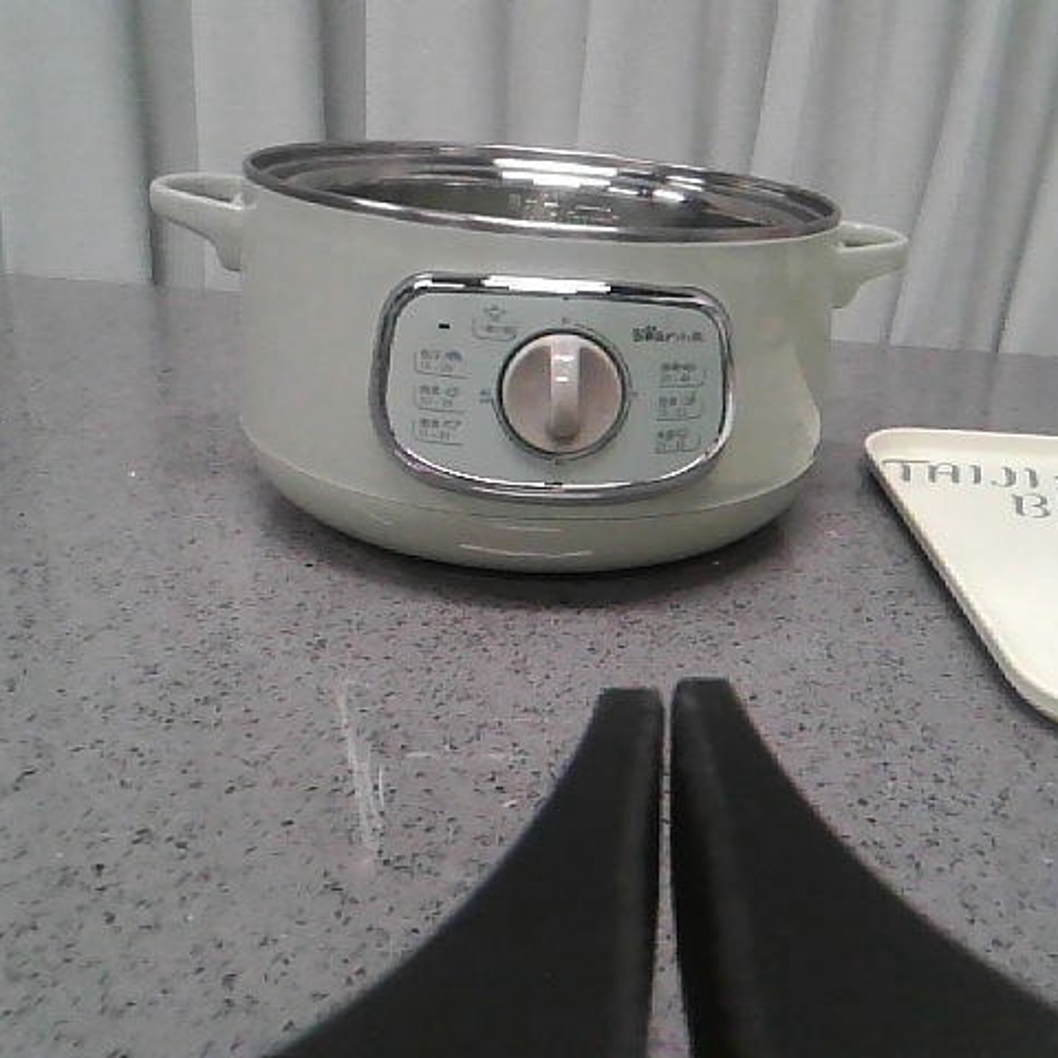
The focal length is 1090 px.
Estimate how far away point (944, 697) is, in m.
0.358
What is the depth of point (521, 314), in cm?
34.0
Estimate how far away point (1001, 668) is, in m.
0.360
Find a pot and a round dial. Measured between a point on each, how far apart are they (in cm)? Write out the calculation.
Pot: at (530, 358), depth ≈ 34.1 cm
Round dial: at (563, 386), depth ≈ 33.7 cm
Difference in the image plane ≈ 1.4 cm
Depth difference = 34.1 - 33.7 = 0.4 cm
Total distance = √(difference in the image plane² + depth difference²) = √(1.4² + 0.4²) = 1.5 cm
